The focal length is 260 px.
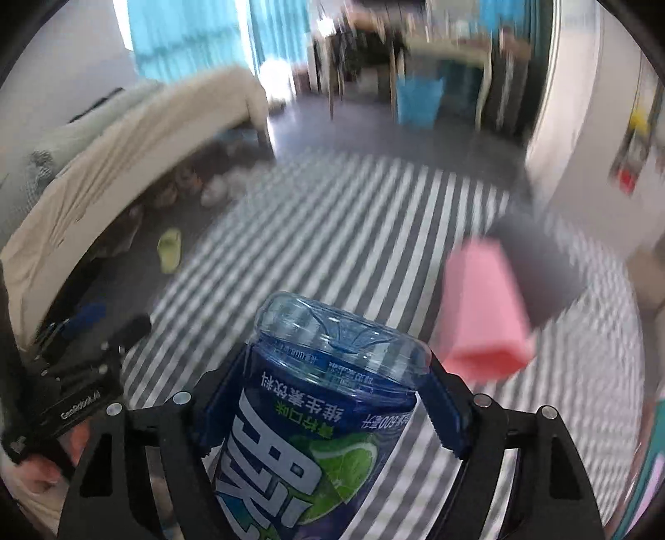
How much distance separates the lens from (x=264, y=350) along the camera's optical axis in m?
0.079

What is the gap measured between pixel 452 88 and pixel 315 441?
2.660m

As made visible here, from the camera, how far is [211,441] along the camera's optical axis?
0.061m

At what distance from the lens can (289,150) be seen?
1.421 metres

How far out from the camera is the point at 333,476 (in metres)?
0.064

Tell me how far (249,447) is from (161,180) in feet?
5.308

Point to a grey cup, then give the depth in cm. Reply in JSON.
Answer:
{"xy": [537, 266], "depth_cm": 15.3}

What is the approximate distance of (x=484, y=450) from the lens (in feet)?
0.153

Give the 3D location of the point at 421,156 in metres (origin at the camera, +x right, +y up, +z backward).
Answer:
(0.512, 0.658, -1.326)

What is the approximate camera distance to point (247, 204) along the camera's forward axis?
0.978ft

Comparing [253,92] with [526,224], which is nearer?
[526,224]

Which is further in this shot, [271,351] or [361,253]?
[361,253]

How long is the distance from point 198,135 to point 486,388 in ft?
4.787

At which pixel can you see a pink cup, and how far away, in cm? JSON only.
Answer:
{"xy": [483, 312], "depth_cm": 13.6}

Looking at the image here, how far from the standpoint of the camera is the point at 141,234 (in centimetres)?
110.3

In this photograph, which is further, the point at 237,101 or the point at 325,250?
the point at 237,101

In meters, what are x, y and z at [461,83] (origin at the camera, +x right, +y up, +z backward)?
(1.153, 1.694, -1.645)

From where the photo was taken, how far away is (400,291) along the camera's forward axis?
21.5cm

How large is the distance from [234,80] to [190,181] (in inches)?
24.54

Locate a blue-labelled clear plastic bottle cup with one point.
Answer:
(329, 399)
